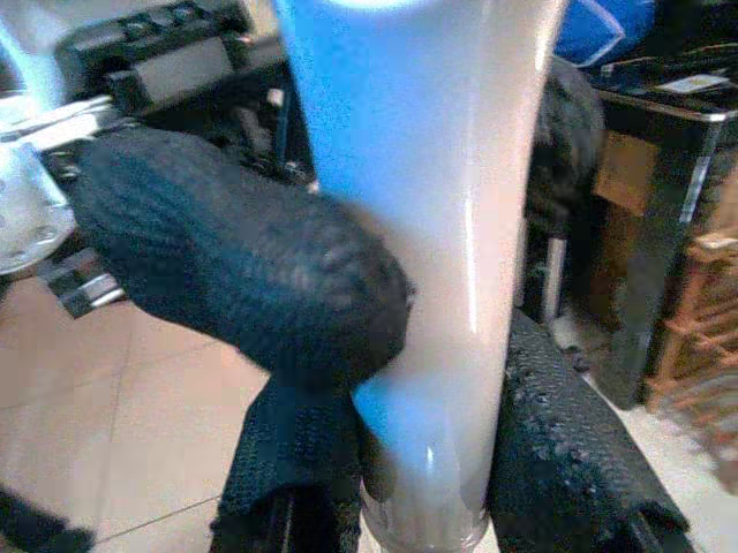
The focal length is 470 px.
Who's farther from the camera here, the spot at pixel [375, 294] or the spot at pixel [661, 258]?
The spot at pixel [661, 258].
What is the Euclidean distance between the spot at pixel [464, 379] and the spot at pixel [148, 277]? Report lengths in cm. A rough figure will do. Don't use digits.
Four centimetres.
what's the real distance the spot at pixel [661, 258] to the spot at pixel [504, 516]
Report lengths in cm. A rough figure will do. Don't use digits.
Ninety-five centimetres.
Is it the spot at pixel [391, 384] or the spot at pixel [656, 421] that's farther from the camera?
The spot at pixel [656, 421].
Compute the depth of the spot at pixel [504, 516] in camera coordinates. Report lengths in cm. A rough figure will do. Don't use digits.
Seven centimetres.
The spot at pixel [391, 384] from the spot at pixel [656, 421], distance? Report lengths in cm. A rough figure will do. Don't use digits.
One hundred sixteen centimetres.
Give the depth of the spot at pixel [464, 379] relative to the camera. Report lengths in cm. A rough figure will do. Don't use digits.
Six centimetres.
